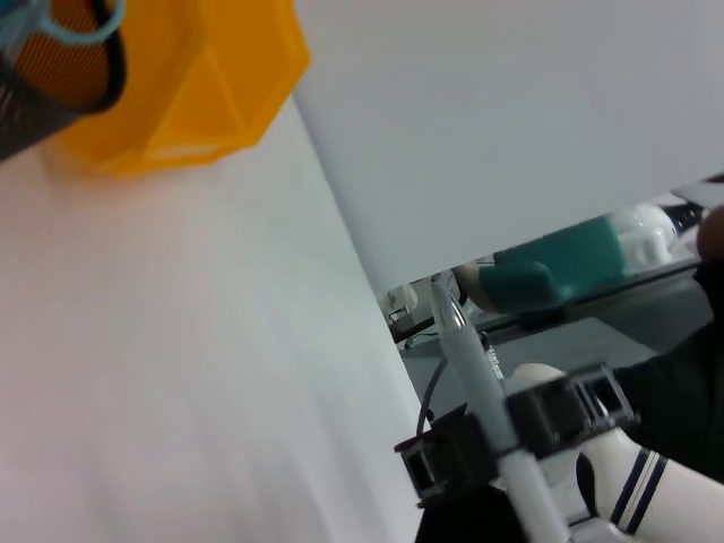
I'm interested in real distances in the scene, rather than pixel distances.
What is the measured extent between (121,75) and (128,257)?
0.516ft

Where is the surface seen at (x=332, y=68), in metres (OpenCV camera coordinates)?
(-0.024, -0.226, 0.756)

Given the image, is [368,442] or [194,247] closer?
[194,247]

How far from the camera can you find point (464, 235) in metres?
0.78

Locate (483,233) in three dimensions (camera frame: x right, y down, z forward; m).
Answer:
(0.145, -0.046, 0.769)

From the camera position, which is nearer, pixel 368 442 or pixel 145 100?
pixel 145 100

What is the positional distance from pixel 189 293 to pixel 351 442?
0.22 meters

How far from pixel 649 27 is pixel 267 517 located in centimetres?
56.2

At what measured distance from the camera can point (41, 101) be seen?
0.23 meters

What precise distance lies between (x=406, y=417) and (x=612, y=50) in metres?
0.43

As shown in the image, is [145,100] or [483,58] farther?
[483,58]

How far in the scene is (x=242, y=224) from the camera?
1.821ft

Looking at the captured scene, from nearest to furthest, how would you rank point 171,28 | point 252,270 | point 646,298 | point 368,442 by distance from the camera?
1. point 171,28
2. point 252,270
3. point 368,442
4. point 646,298

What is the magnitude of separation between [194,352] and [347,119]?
1.335 ft

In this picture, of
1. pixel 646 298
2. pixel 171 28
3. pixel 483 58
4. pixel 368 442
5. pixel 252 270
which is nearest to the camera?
pixel 171 28

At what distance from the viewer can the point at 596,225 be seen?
5.271 ft

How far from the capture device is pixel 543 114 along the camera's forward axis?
2.341 ft

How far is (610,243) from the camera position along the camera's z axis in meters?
1.59

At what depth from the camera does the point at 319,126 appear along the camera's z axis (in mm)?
774

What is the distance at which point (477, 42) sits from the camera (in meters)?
0.71

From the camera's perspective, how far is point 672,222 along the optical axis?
6.574ft

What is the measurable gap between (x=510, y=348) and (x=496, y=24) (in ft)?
4.88

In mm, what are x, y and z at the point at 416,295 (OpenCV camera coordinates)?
(202, 69, 2203)
